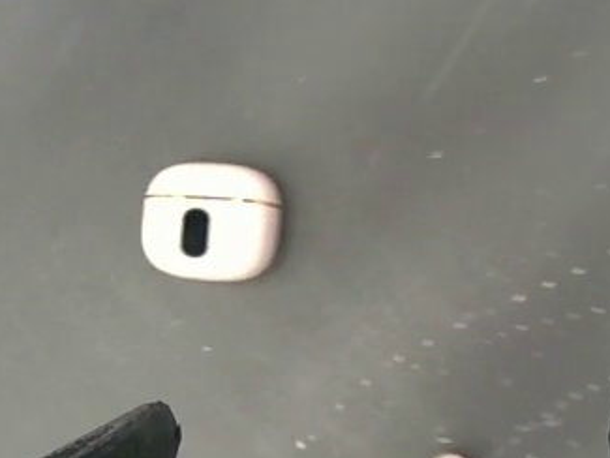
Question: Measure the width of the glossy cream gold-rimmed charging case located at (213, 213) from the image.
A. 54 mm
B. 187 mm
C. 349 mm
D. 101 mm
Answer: A

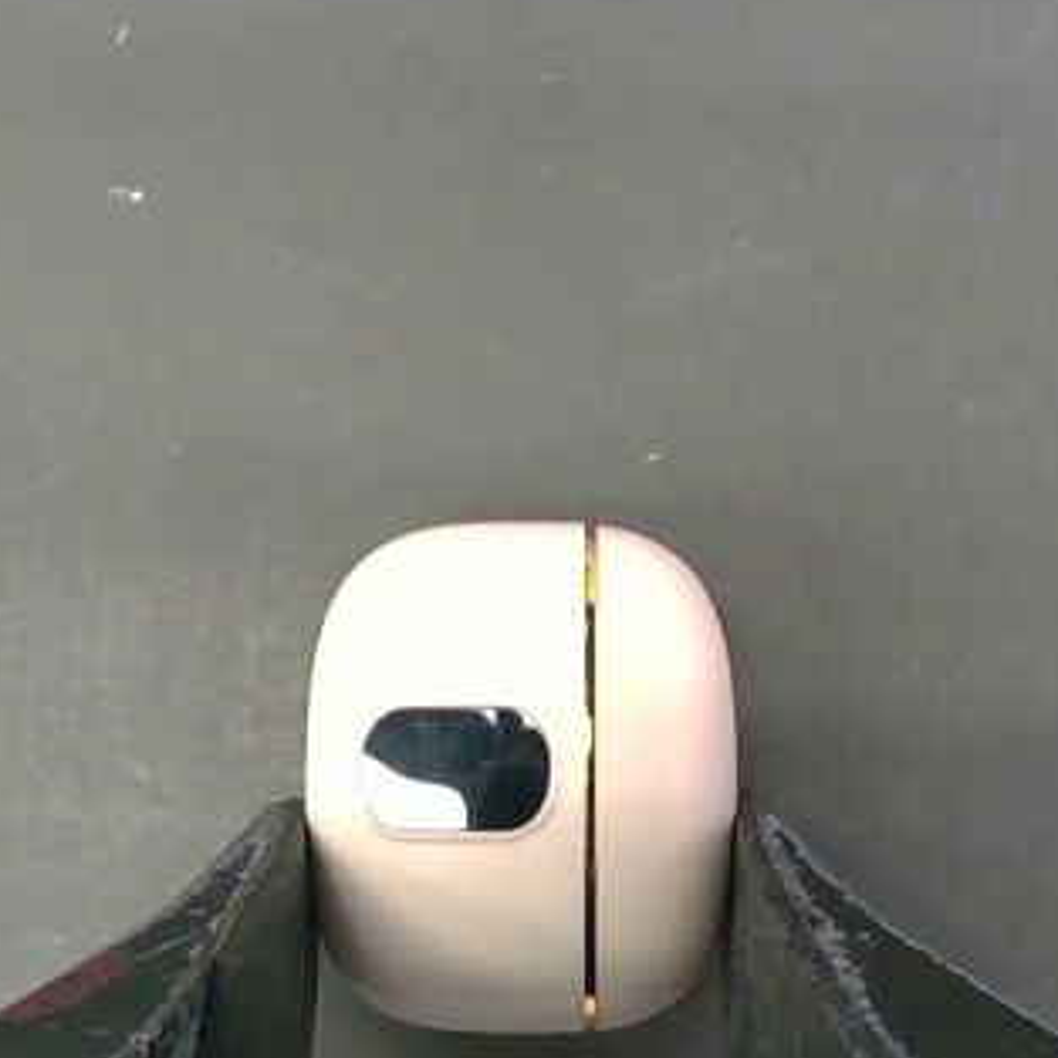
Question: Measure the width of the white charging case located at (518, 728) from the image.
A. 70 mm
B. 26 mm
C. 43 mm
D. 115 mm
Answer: C

